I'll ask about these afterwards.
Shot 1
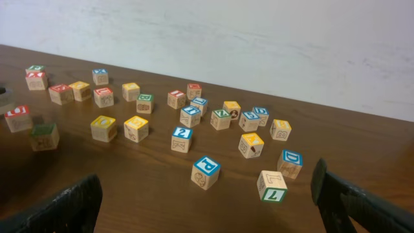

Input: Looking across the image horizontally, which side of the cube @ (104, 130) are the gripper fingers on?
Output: right
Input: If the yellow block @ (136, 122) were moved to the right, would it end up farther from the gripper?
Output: No
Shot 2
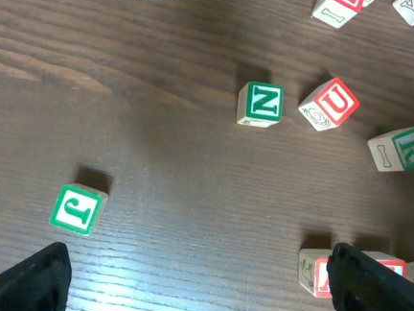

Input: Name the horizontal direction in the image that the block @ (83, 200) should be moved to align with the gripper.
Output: right
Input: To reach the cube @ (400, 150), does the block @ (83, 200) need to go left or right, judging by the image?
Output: right
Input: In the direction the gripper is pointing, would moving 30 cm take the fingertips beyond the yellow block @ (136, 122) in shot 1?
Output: Yes
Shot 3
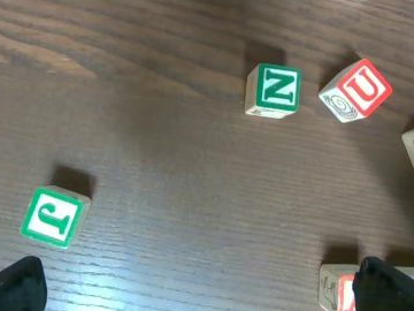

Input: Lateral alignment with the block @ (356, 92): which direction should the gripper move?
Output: right
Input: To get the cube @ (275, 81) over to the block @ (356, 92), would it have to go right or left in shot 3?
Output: right
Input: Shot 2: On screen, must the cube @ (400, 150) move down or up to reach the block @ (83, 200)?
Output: down
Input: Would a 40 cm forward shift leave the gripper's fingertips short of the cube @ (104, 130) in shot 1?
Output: No
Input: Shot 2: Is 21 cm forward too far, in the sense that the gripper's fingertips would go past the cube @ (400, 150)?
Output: Yes
